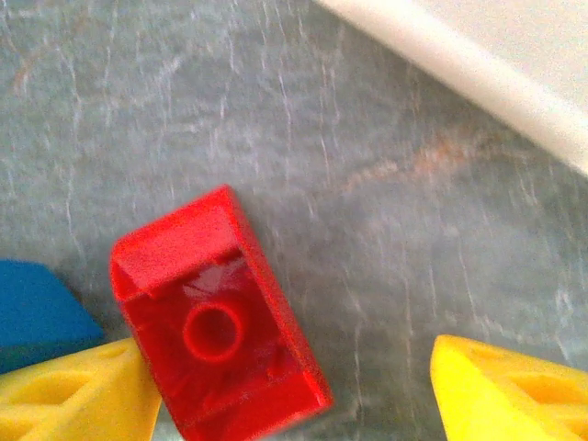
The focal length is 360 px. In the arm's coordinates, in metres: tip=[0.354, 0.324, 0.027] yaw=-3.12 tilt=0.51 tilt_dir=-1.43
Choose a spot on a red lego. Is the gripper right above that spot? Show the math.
Red lego: at (237, 374)
Where the gripper would land: (299, 352)
Gap right in the picture ≈ -0.013 m
Gap up in the picture ≈ -0.002 m
Picture right, in the arm's axes = (cos(yaw), sin(yaw)) = (cos(-3.12), sin(-3.12)) = (-1.000, -0.022)
Picture up, in the arm's axes = (-sin(yaw), cos(yaw)) = (0.022, -1.000)
Move = gap right · picture right + gap up · picture up = -0.013 · (-1.000, -0.022) + (-0.002) · (0.022, -1.000) = (0.013, 0.002) m
Target = tip + move = (0.354, 0.324) + (0.013, 0.002) = (0.367, 0.326) m
Length of the move = √(0.013² + 0.002²) = 0.013 m
Lined up (within 0.02 m)? 0.013 < 0.02, so yes
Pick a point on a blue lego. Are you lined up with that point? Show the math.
Blue lego: at (46, 325)
Where the gripper would land: (299, 352)
Gap right in the picture ≈ -0.060 m
Gap up in the picture ≈ 0.008 m
Picture right, in the arm's axes = (cos(yaw), sin(yaw)) = (cos(-3.12), sin(-3.12)) = (-1.000, -0.022)
Picture up, in the arm's axes = (-sin(yaw), cos(yaw)) = (0.022, -1.000)
Move = gap right · picture right + gap up · picture up = -0.060 · (-1.000, -0.022) + 0.008 · (0.022, -1.000) = (0.060, -0.007) m
Target = tip + move = (0.354, 0.324) + (0.060, -0.007) = (0.414, 0.317) m
Length of the move = √(0.060² + (-0.007)²) = 0.060 m
Lined up (within 0.02 m)? 0.060 ≥ 0.02, so no
